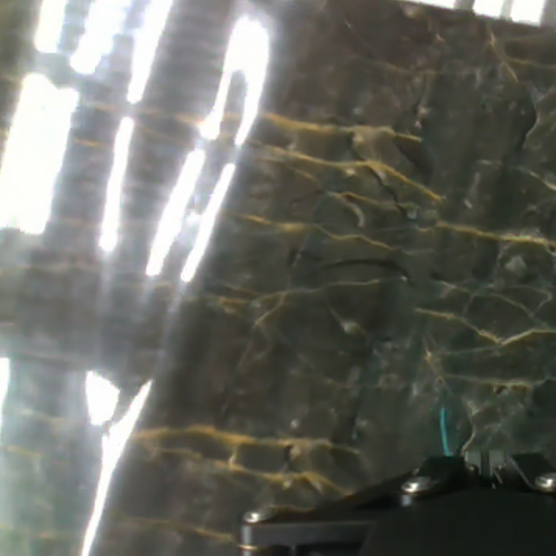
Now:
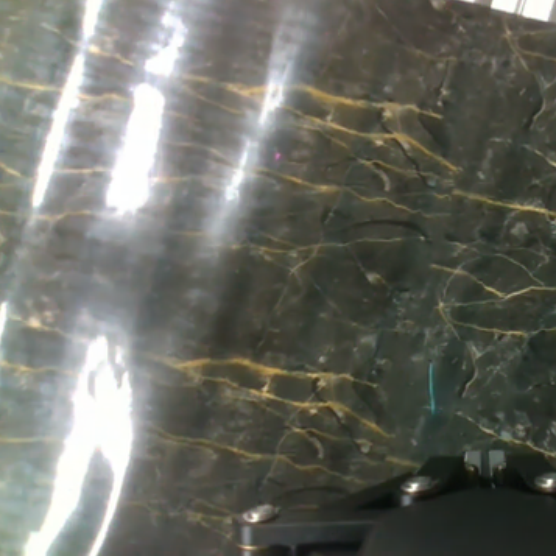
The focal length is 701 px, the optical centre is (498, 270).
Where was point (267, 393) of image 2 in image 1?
[234, 464]
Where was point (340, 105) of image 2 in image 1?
[304, 131]
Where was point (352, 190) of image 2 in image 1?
[322, 228]
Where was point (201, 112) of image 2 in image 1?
[148, 148]
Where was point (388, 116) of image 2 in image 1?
[359, 141]
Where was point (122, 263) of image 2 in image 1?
[65, 323]
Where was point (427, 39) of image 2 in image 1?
[401, 51]
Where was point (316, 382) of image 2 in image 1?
[290, 450]
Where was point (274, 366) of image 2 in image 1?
[241, 433]
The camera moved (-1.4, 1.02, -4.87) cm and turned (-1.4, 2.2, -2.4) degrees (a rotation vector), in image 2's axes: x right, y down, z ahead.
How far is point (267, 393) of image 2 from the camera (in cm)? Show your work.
Same point in image 1: (234, 464)
Lens distortion: small
Without the rotation = (234, 464) rotated by (1.4, -2.2, 2.4) degrees = (197, 437)
Shift in x = 197 - 267 = -70 px
Pixels from centre = 197 - 498 = -301 px
Depth = (focal length * move right - pixels from centre * move ahead) / shift = (701 * (-1.4) - (-301) * (-4.87)) / (-70) = (-981.4 - 1465.87) / (-70) = -2447.27 / (-70) = 35.0 cm
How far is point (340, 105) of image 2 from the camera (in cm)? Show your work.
Same point in image 1: (304, 131)
Lens distortion: small
Without the rotation = (304, 131) rotated by (1.4, -2.2, 2.4) degrees = (280, 103)
Shift in x = 280 - 340 = -60 px
Pixels from centre = 280 - 498 = -218 px
Depth = (focal length * move right - pixels from centre * move ahead) / shift = (701 * (-1.4) - (-218) * (-4.87)) / (-60) = (-981.4 - 1061.66) / (-60) = -2043.06 / (-60) = 34.1 cm
